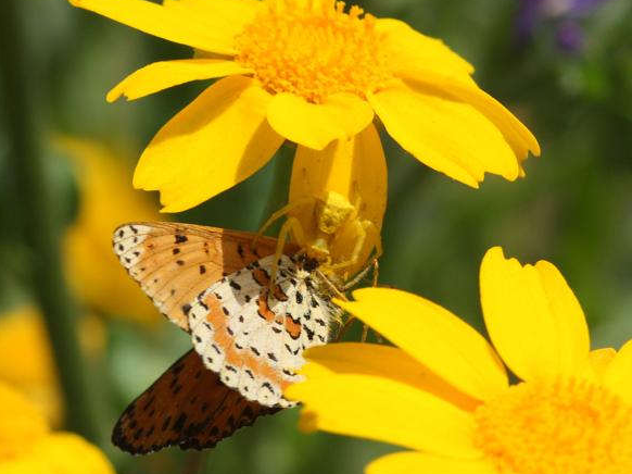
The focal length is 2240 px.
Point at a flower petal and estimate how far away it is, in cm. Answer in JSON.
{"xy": [383, 412], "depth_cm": 21.6}
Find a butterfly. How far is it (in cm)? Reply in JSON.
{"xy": [220, 328], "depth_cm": 22.6}
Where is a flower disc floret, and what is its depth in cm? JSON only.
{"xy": [315, 51], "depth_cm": 24.3}
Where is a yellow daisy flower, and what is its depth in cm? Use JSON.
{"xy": [303, 84], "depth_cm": 23.8}
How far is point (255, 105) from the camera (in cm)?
23.4
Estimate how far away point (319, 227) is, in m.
0.237
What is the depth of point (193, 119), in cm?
23.4
